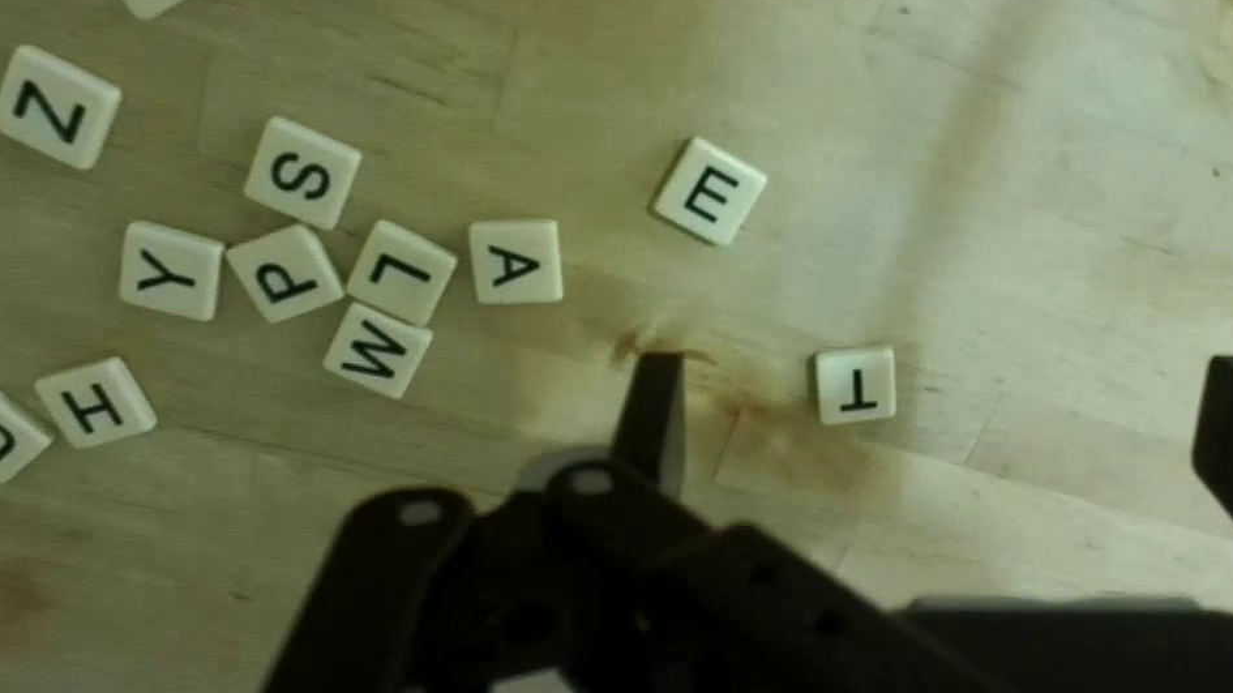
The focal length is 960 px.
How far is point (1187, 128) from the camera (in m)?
0.214
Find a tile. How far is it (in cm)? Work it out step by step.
Position in the image: (300, 179)
Edge pixels: (285, 213), (318, 133)
Size in the image = √((318 - 285)² + (213 - 133)²) = 87 px
True size ≈ 1.9 cm
Distance from the camera = focal length · true size / size in the image = 960 · 1.9 / 87 = 21.0 cm
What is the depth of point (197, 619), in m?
0.247
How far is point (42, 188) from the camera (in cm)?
20.0
